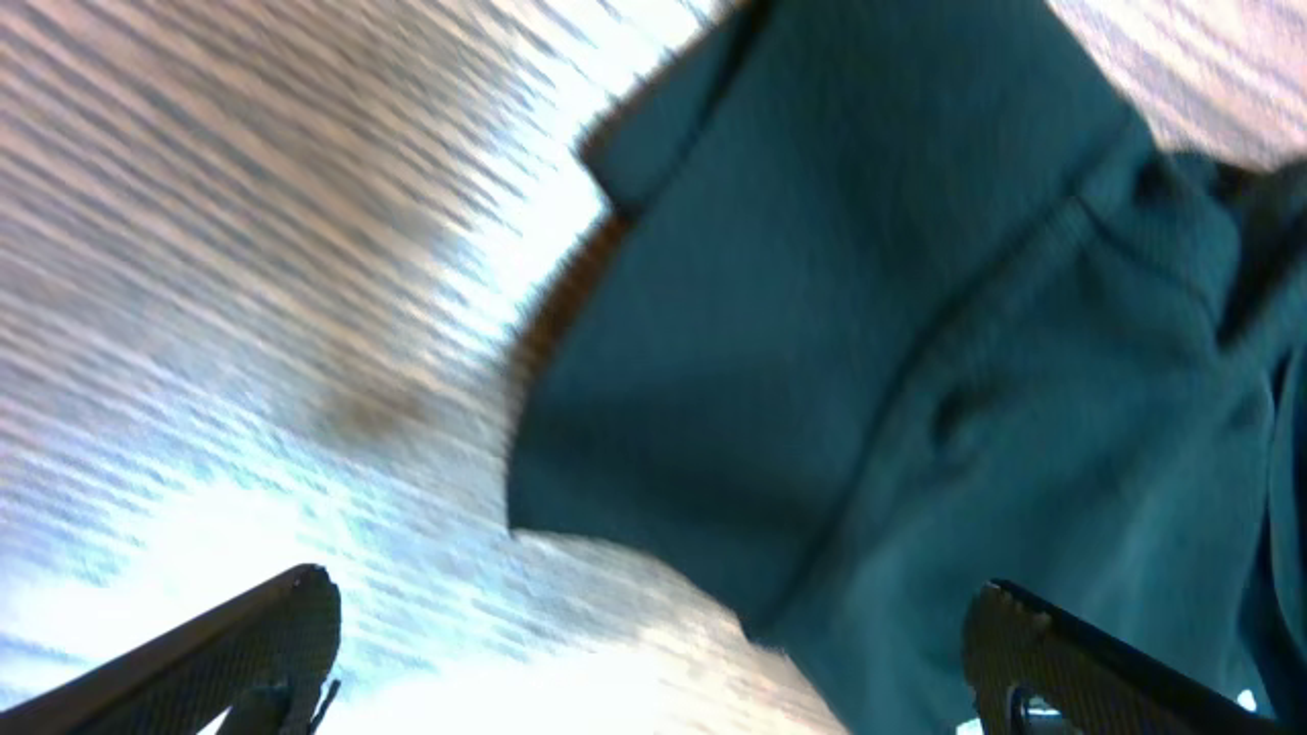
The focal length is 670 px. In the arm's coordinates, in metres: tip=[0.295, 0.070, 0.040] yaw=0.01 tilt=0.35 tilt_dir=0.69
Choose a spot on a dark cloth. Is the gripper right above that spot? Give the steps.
Dark cloth: at (905, 388)
Going straight down, the gripper lands at: (587, 471)
Gap right in the picture ≈ 0.078 m
Gap up in the picture ≈ 0.013 m
Picture right, in the arm's axes = (cos(yaw), sin(yaw)) = (cos(0.01), sin(0.01)) = (1.000, 0.010)
Picture up, in the arm's axes = (-sin(yaw), cos(yaw)) = (-0.010, 1.000)
Move = gap right · picture right + gap up · picture up = 0.078 · (1.000, 0.010) + 0.013 · (-0.010, 1.000) = (0.078, 0.014) m
Goal = tip + move = (0.295, 0.070) + (0.078, 0.014) = (0.373, 0.084) m
Length of the move = √(0.078² + 0.014²) = 0.079 m
Lined up (within 0.02 m)? 0.079 ≥ 0.02, so no
